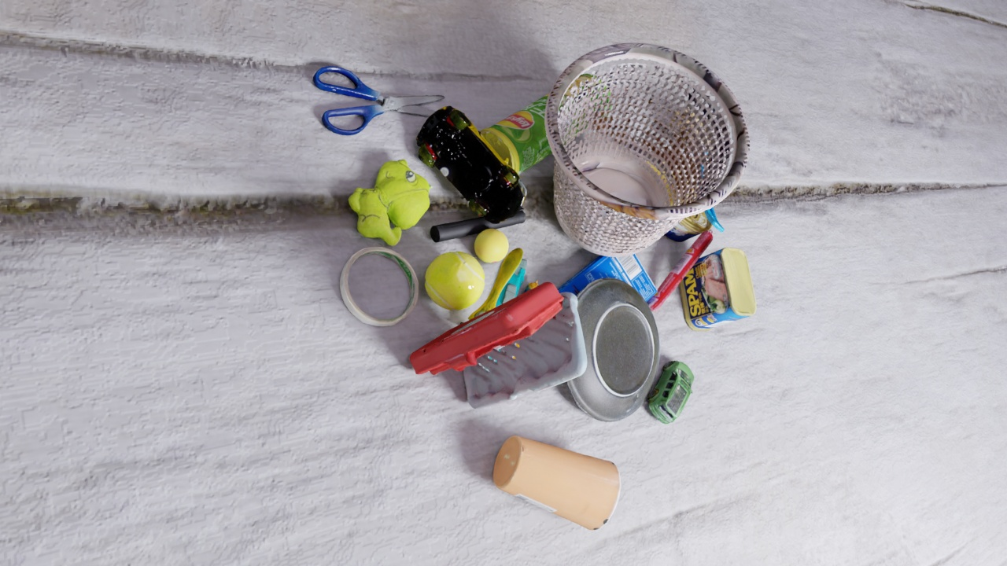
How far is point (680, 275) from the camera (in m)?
0.98
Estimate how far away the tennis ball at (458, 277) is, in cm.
79.0
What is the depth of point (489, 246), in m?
0.82
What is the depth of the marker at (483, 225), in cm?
85.7
